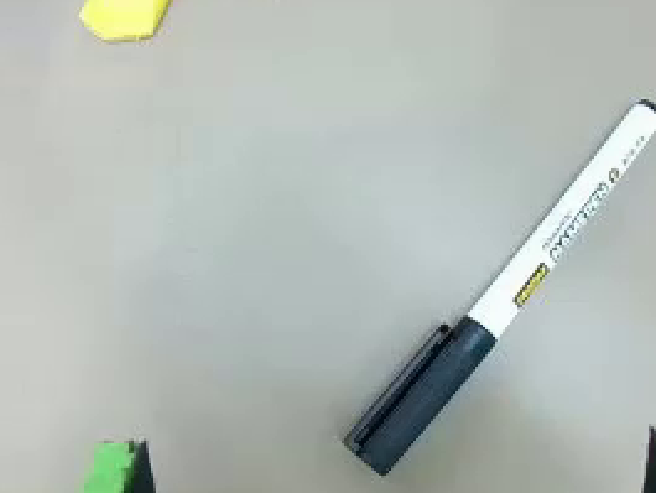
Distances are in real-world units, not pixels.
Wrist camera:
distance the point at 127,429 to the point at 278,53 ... 117 mm
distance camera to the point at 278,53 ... 257 mm
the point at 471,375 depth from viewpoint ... 253 mm
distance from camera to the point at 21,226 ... 246 mm
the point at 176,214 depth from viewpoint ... 250 mm
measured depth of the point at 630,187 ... 264 mm
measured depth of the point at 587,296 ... 260 mm
